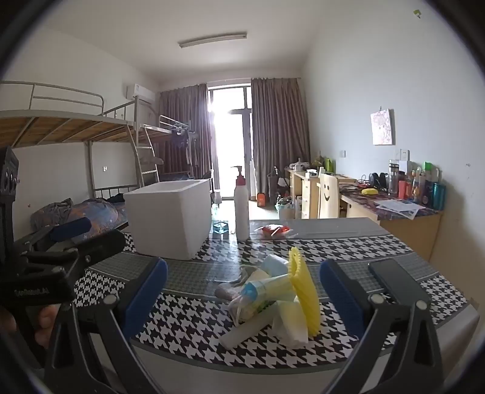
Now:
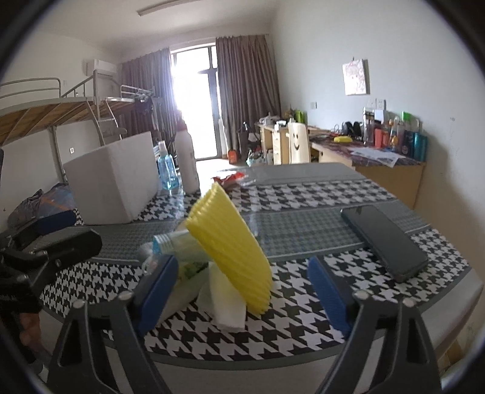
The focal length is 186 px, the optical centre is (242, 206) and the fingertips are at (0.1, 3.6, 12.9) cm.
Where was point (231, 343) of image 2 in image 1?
[294, 356]
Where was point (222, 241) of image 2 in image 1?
[307, 288]
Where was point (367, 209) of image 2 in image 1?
[388, 262]
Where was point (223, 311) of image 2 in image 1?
[293, 333]
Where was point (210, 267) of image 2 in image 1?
[279, 304]
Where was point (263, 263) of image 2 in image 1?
[317, 302]
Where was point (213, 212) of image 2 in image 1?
[301, 269]
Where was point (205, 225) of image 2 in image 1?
[300, 278]
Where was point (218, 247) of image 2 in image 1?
[305, 292]
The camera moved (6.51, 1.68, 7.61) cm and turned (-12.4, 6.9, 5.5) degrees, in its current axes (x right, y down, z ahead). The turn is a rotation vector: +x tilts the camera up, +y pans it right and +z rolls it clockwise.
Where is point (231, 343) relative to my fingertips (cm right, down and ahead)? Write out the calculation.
Match in image 1: (294, 356)
Lens distortion: too large to triangulate
Estimated depth ~ 12.9 cm
Right of the camera ~ -1.0 cm
Down from the camera ~ 11.9 cm
From the fingertips = (right, down, depth) - fingertips = (-1.0, 11.9, 12.9) - (0.1, 3.6, 12.9) = (-1.1, 8.3, 0.0) cm
Between the fingers? no
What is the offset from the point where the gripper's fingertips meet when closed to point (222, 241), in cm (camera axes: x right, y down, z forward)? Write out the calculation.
Match in image 1: (307, 288)
Lens distortion: too large to triangulate
Estimated depth ~ 12.9 cm
Right of the camera = (x - centre x) * depth / focal length = (222 - 242) * 12.9 / 186 = -1.4 cm
Down from the camera = (y - centre y) * depth / focal length = (241 - 206) * 12.9 / 186 = 2.4 cm
From the fingertips = (right, down, depth) - fingertips = (-1.4, 2.4, 12.9) - (0.1, 3.6, 12.9) = (-1.5, -1.2, 0.0) cm
Between the fingers? maybe
